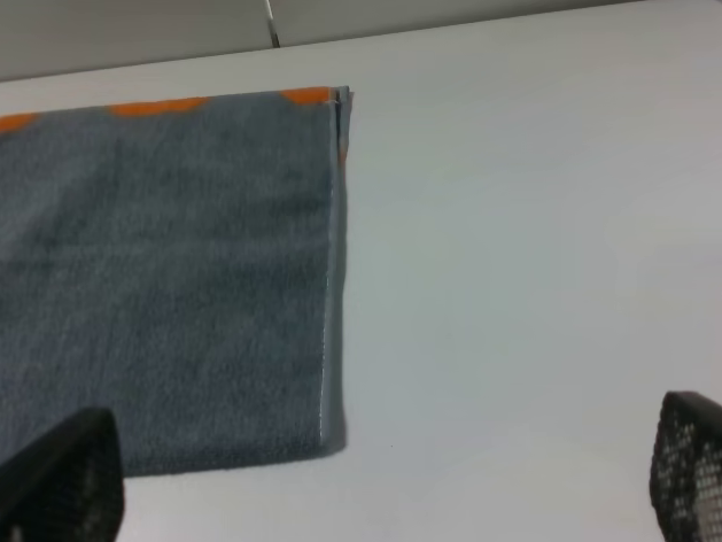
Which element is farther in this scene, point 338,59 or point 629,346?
point 338,59

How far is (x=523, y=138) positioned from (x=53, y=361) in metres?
0.36

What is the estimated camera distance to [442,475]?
37.7cm

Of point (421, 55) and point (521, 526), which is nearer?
point (521, 526)

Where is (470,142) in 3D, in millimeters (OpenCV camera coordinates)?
(83, -97, 532)

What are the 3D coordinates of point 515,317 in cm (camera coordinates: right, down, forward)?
(9.6, 2.9, 43.4)

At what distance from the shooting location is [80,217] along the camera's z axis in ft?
1.67

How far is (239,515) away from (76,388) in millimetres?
129

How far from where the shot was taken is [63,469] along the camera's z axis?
4.07 inches

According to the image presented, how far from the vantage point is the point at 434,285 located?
0.46m

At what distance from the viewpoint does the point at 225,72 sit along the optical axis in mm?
615

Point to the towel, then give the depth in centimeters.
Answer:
(168, 284), 46.7 centimeters

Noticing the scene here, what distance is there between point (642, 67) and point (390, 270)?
0.921 feet

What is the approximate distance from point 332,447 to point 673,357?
0.666 ft

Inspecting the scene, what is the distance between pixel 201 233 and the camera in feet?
1.61

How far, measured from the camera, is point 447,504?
368mm

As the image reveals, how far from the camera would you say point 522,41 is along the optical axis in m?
0.60

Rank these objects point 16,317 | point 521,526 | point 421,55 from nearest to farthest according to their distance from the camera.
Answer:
point 521,526, point 16,317, point 421,55
